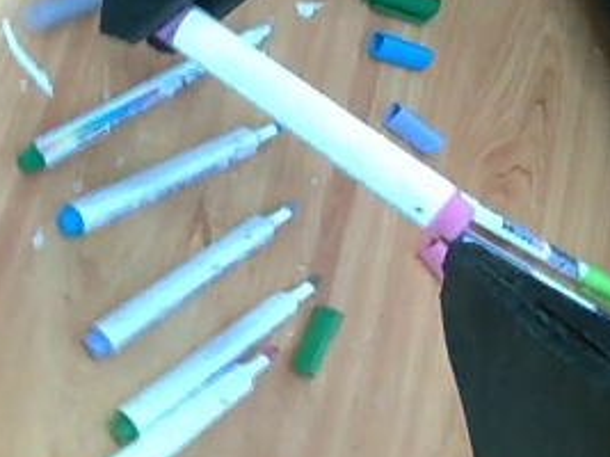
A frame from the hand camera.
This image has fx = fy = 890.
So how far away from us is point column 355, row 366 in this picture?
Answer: About 41.5cm from the camera.
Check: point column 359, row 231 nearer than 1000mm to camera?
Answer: yes
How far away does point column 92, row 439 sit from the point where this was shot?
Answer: Point column 92, row 439 sits about 34.9cm away.
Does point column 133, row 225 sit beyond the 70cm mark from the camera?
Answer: no
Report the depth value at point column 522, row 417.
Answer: About 12.0cm from the camera.
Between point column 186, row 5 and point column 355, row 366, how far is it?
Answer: The distance is about 22.5cm.
